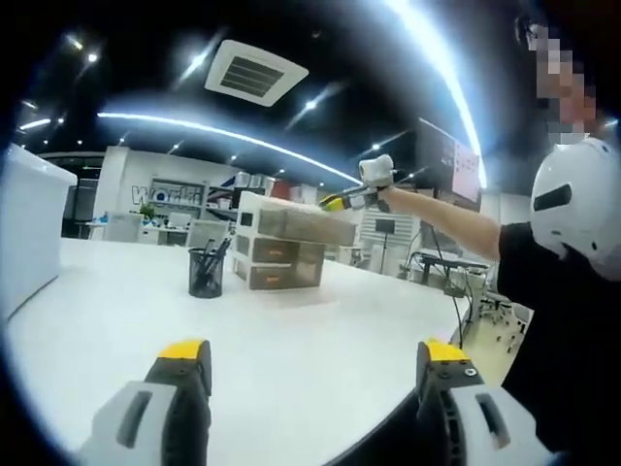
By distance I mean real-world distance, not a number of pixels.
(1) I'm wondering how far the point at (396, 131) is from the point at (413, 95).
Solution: 98.7 centimeters
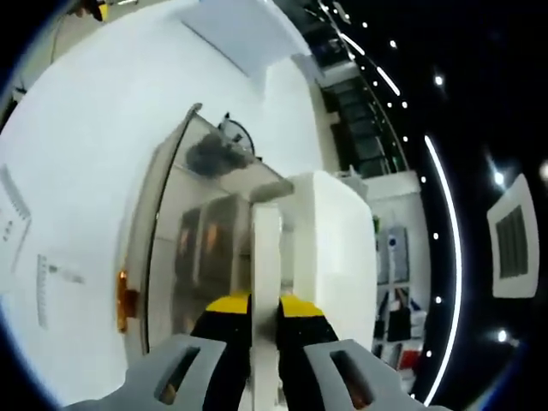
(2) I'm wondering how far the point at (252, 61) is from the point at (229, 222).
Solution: 58.4 centimeters
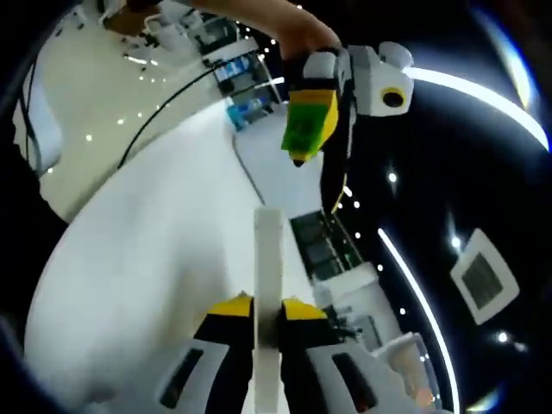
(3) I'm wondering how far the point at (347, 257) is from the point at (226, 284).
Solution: 559.8 centimeters
